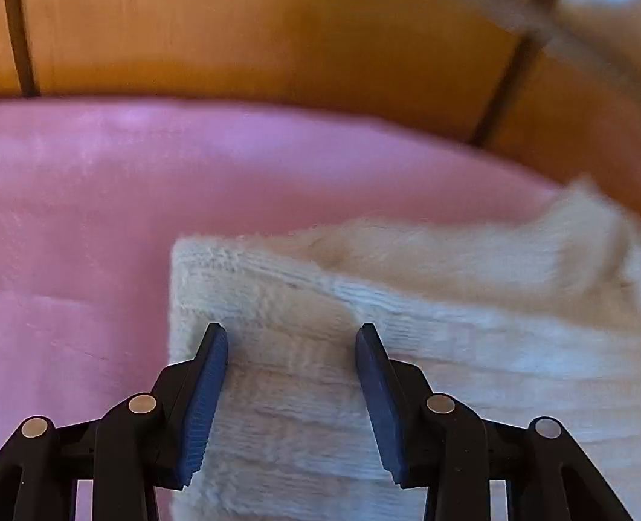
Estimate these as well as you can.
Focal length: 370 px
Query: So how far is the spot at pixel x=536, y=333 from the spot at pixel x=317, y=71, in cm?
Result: 21.8 cm
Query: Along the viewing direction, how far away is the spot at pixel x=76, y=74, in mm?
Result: 230 mm
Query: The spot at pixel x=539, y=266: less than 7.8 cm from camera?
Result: no
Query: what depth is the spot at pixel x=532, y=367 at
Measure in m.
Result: 0.142 m
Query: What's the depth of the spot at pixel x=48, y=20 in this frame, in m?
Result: 0.189 m
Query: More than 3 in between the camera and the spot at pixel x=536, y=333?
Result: yes
